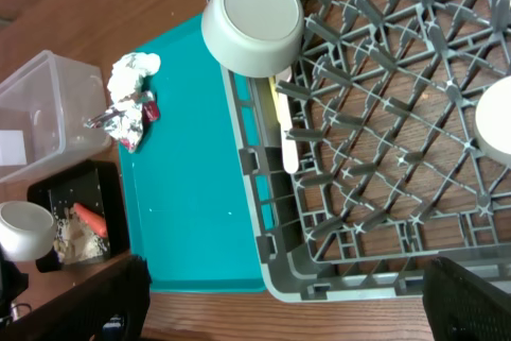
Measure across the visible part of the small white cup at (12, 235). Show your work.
Actual span ≈ 8.9 cm
Edges: (5, 255), (26, 202)
Span in pixels = sqrt((26 - 5)^2 + (255 - 202)^2) = 57 px
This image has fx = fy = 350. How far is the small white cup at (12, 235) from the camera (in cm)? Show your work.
Depth = focal length * actual span / span in pixels = 350 * 8.9 / 57 = 54.6 cm
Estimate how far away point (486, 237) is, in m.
0.335
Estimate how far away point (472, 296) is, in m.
0.071
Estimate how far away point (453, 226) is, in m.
0.354
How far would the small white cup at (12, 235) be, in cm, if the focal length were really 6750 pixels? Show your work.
Depth = focal length * actual span / span in pixels = 6750 * 8.9 / 57 = 1053.9 cm
